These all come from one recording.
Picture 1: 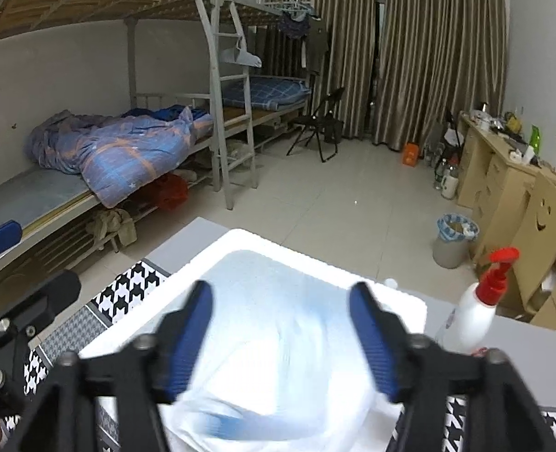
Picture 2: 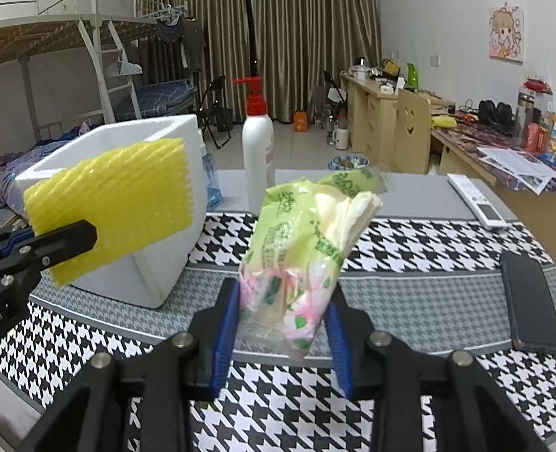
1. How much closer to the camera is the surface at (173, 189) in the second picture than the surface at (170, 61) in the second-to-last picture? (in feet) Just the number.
7.0
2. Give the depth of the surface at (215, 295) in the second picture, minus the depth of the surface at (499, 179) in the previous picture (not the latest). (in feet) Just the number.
-3.3
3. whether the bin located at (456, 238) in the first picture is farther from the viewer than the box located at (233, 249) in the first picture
Yes
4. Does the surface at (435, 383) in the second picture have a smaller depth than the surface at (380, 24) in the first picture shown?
Yes
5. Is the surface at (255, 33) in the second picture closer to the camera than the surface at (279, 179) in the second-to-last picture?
No
